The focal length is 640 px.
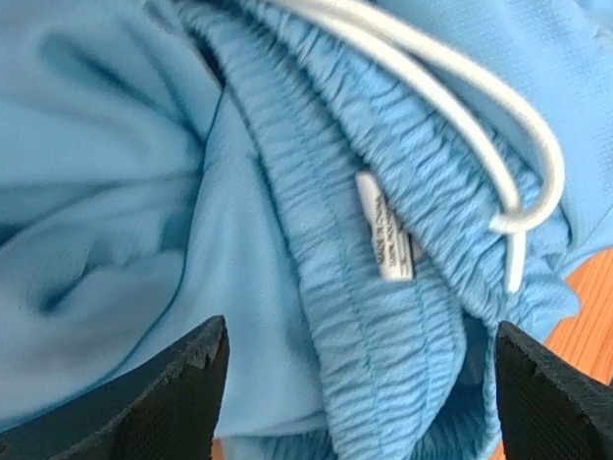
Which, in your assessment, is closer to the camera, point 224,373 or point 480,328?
point 224,373

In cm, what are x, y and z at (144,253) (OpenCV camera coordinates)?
(-4.0, 0.6, 16.2)

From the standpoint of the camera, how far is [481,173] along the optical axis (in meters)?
0.189

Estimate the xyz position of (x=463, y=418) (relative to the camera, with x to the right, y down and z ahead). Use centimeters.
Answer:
(5.4, 6.4, 21.1)

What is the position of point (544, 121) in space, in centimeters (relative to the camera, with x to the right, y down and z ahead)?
(7.3, -3.3, 19.0)

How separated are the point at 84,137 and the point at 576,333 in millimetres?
221

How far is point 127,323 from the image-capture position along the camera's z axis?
158 millimetres

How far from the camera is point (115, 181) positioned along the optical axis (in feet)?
0.537

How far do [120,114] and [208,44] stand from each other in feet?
0.102

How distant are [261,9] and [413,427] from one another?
12.8 cm

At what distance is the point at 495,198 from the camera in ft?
0.623

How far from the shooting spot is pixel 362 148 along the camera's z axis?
0.572ft

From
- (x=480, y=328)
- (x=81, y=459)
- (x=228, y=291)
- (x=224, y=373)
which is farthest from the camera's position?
(x=480, y=328)

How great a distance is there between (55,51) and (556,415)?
0.125 m

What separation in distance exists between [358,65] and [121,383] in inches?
4.39

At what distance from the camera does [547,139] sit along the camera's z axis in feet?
0.586

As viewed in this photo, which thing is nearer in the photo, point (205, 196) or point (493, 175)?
point (205, 196)

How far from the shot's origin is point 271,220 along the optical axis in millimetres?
176

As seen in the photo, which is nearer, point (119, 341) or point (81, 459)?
point (81, 459)

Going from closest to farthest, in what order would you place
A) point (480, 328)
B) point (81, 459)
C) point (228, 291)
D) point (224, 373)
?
point (81, 459) → point (224, 373) → point (228, 291) → point (480, 328)

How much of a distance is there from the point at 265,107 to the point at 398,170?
40 mm

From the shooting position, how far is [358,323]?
18.0cm

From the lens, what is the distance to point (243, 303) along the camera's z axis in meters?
0.174
